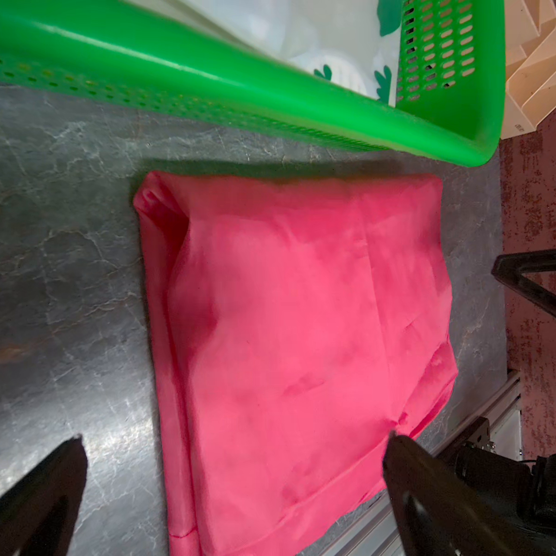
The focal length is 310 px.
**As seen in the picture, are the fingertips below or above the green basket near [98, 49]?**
below

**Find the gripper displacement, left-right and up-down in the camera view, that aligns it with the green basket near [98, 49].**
left 0.028m / up 0.098m

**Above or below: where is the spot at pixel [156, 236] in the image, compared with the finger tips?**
above

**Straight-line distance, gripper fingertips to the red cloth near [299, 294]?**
0.099m

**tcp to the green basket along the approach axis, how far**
0.015m

